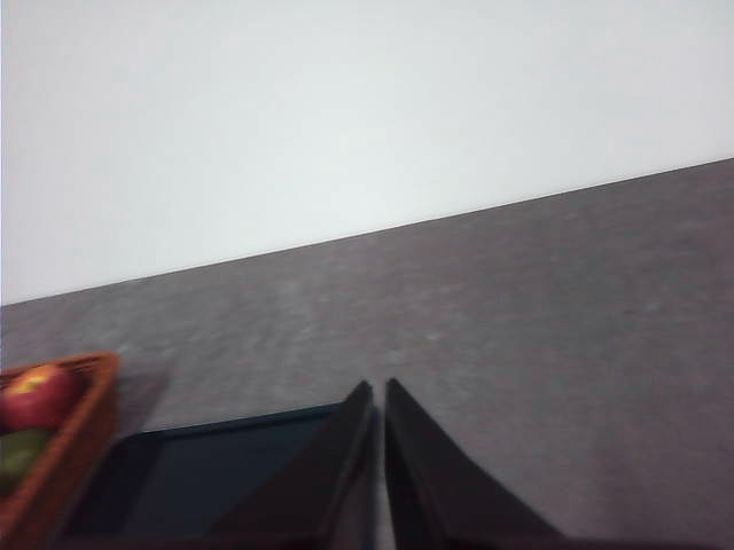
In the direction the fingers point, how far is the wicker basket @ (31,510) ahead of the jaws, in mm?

About 211 mm.

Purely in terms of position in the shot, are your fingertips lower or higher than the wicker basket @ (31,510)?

The fingertips are higher in the shot.

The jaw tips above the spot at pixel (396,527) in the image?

Yes.

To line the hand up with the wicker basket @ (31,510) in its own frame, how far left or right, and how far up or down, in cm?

Shift 27.5 cm left and 25.3 cm down.

